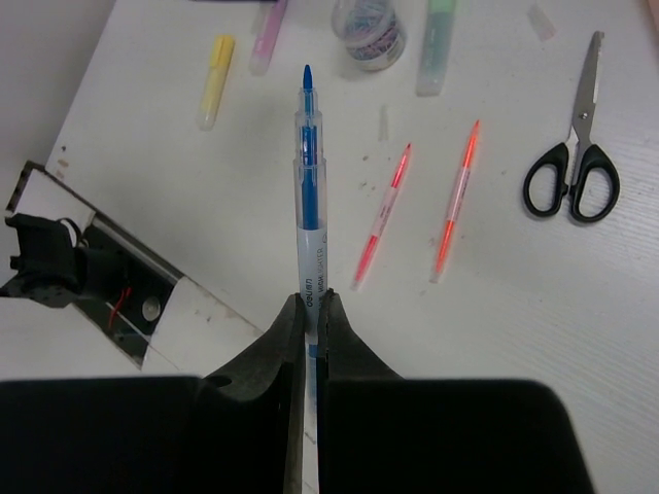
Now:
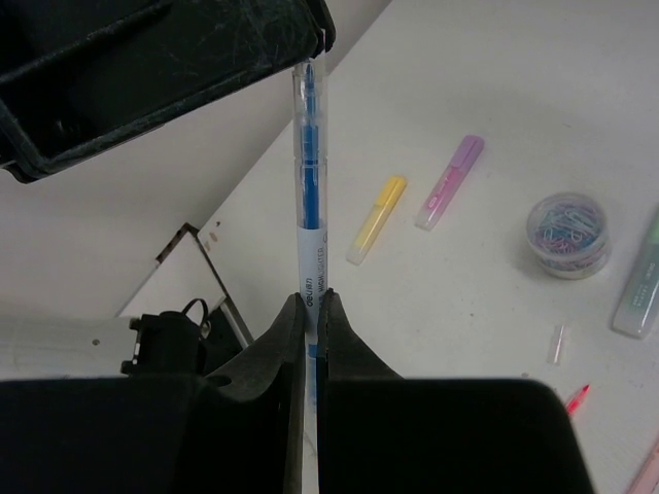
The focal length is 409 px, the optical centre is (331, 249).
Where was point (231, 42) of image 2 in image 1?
moved
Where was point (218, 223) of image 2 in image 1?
[64, 148]
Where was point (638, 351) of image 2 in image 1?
[438, 103]
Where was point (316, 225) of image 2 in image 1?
moved
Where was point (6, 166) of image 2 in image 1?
moved
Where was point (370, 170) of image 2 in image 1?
[198, 41]
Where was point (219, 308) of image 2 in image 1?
[92, 224]
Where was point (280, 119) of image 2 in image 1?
[96, 24]
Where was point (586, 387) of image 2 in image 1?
[409, 145]
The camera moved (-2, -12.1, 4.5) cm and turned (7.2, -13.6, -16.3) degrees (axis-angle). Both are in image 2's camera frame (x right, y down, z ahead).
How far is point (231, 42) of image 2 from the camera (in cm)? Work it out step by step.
Same point in image 1: it moved, so can't triangulate
Depth by eye ≈ 9.8 cm
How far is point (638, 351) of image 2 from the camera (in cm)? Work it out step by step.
Same point in image 1: (438, 103)
Lens distortion: small
With the camera's turn undone = (438, 103) rotated by (-7.2, 13.6, 16.3) degrees = (578, 198)
Parallax in y = 198 - 351 = -153 px
Pixels from centre = 198 - 249 = -51 px
Depth = (focal length * move down - pixels from centre * move ahead) / parallax = (409 * (-12.1) - (-51) * 4.5) / (-153) = (-4948.9 - (-229.5)) / (-153) = -4719.4 / (-153) = 30.8 cm
